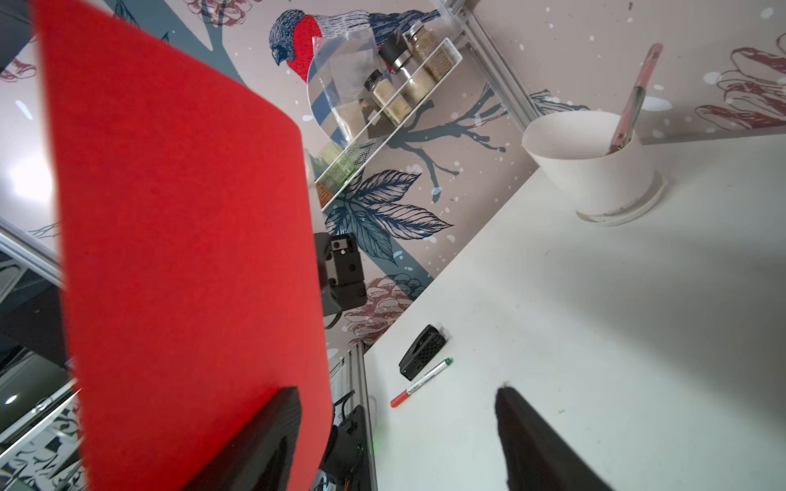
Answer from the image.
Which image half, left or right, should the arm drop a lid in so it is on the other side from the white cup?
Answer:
left
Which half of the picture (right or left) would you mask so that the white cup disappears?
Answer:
right
